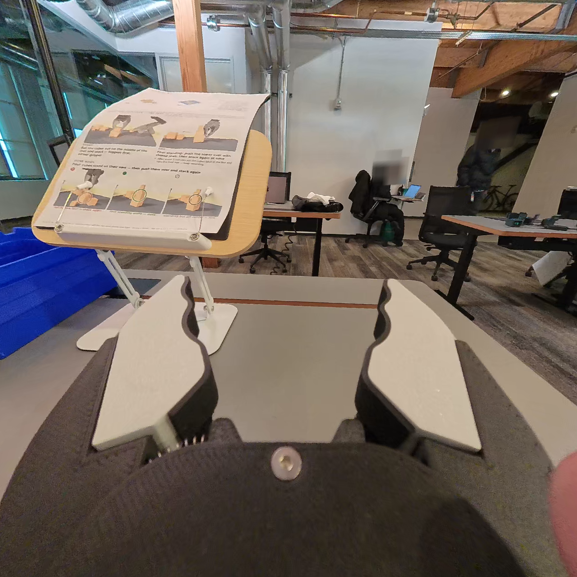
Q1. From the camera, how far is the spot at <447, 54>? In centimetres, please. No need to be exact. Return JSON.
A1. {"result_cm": 442}

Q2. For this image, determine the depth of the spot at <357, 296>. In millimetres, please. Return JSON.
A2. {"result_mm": 590}

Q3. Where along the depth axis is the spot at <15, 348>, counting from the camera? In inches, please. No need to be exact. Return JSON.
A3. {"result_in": 15}

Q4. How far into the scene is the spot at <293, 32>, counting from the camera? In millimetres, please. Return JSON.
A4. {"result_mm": 3524}

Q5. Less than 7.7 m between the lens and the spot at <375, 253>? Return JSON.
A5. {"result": true}

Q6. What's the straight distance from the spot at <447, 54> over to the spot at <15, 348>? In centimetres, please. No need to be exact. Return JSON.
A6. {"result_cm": 668}

